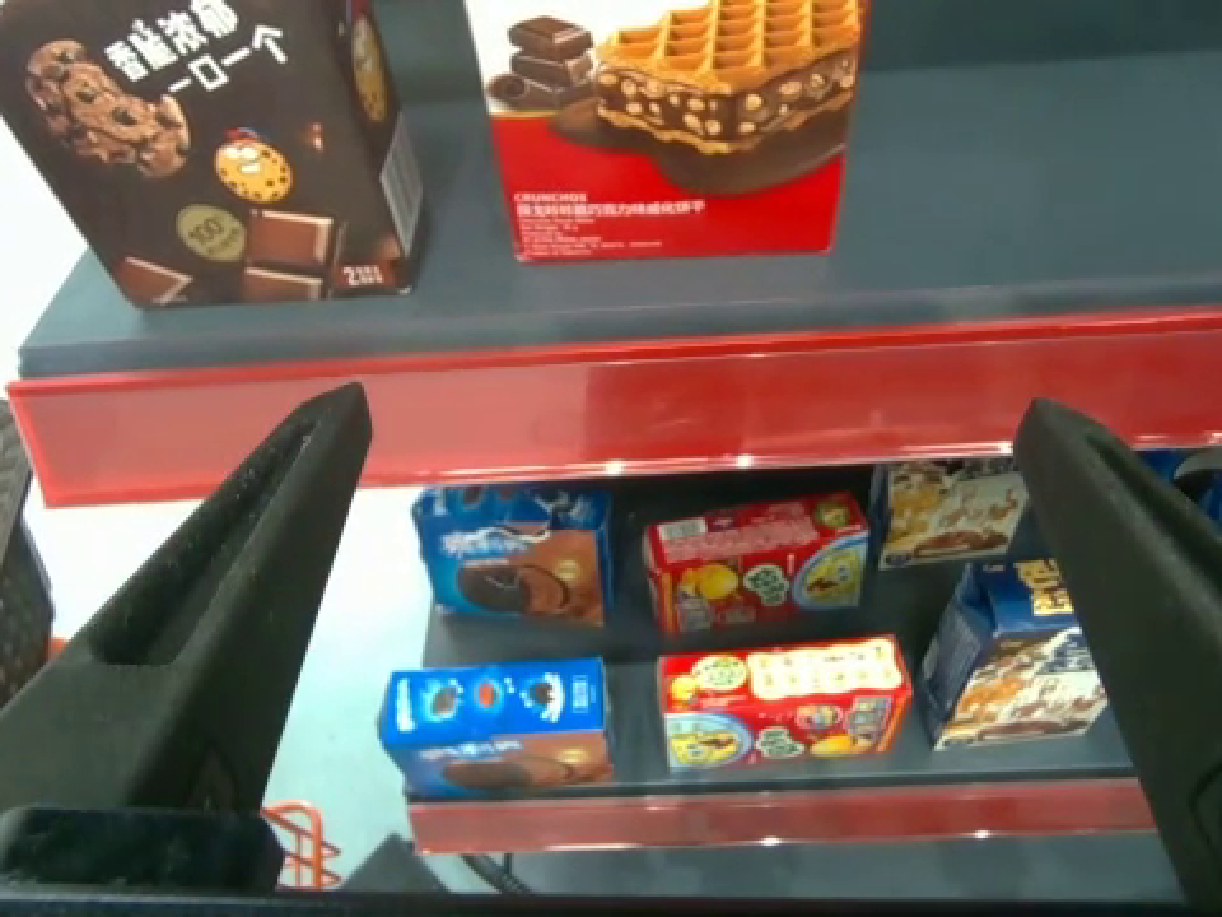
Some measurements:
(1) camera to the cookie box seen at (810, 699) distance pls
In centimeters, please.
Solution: 42.8 cm
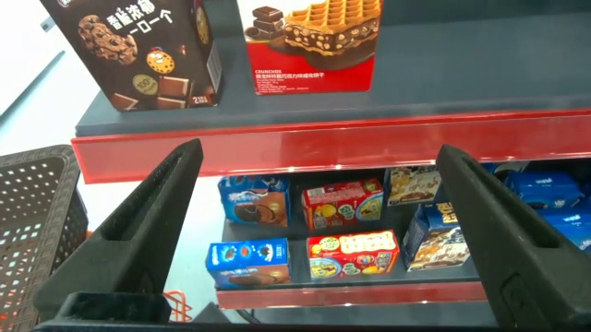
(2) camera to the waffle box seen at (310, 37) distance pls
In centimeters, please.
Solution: 18.8 cm
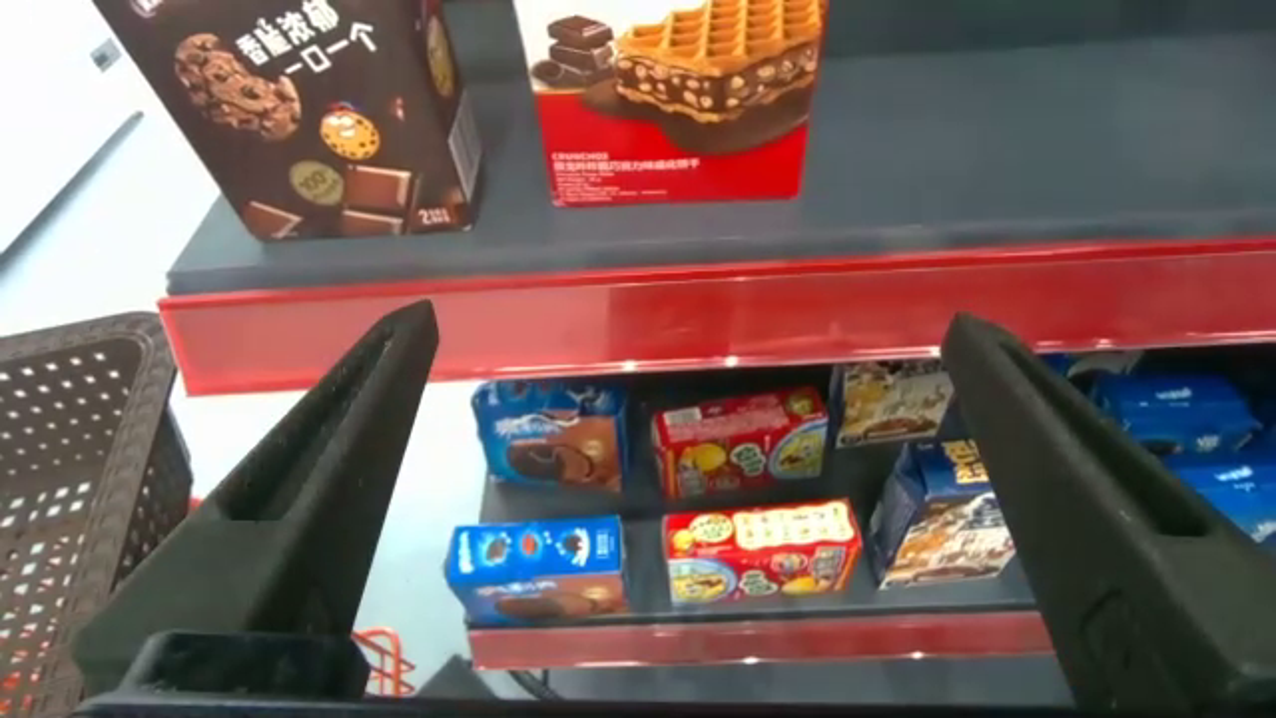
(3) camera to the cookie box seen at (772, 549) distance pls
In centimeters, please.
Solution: 43.0 cm
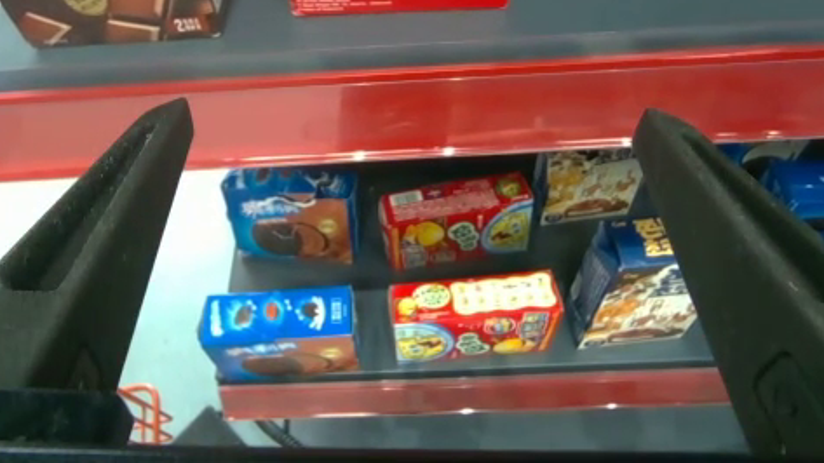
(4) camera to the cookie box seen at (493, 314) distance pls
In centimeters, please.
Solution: 42.8 cm
